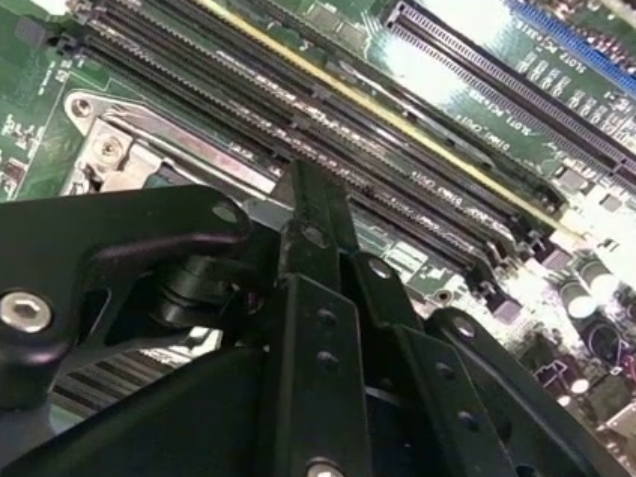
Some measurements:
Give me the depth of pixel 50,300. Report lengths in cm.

Around 7.4cm.

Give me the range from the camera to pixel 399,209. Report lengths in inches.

Around 7.3in.

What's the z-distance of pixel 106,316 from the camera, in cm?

Around 9.7cm.

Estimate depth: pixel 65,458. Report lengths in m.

Around 0.060m.

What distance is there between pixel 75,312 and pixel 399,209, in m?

Around 0.124m.

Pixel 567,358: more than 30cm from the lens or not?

No.

